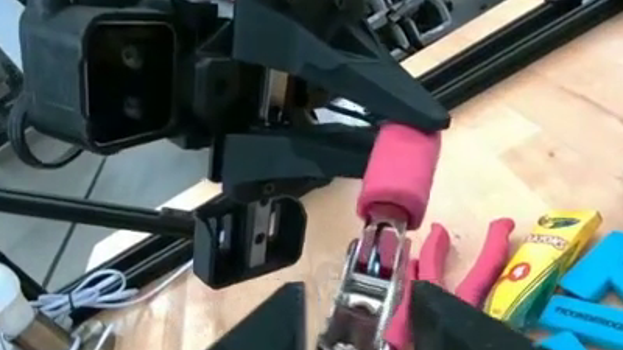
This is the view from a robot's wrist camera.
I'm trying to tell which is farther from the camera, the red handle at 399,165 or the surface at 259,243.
the surface at 259,243
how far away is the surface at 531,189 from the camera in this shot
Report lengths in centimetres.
about 39.6cm
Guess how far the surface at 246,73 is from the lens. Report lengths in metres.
about 0.199m
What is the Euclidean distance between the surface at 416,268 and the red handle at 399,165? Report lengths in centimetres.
about 25.0cm
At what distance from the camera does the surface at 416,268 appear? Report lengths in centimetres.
about 37.6cm
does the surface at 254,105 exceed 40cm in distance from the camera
no
